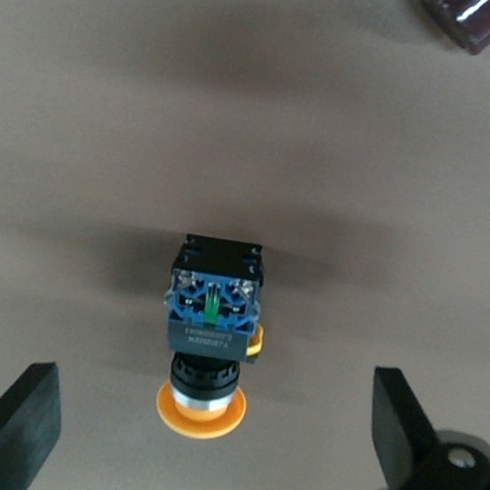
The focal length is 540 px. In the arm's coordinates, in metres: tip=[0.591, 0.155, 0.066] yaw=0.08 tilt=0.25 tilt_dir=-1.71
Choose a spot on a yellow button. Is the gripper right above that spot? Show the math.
Yellow button: pixel (207, 349)
Spot straight below the gripper: (232, 300)
Gap right in the image ≈ -0.011 m
Gap up in the image ≈ -0.022 m
Image right, in the arm's axes = (cos(yaw), sin(yaw)) = (cos(0.08), sin(0.08)) = (0.997, 0.080)
Image up, in the arm's axes = (-sin(yaw), cos(yaw)) = (-0.080, 0.997)
Move = gap right × image right + gap up × image up = -0.011 × (0.997, 0.080) + (-0.022) × (-0.080, 0.997) = (-0.009, -0.023) m
New position = tip + move = (0.591, 0.155) + (-0.009, -0.023) = (0.582, 0.132) m
Distance to move = √((-0.009)² + (-0.023)²) = 0.025 m
Lined up (within 0.02 m)? 0.025 ≥ 0.02, so no
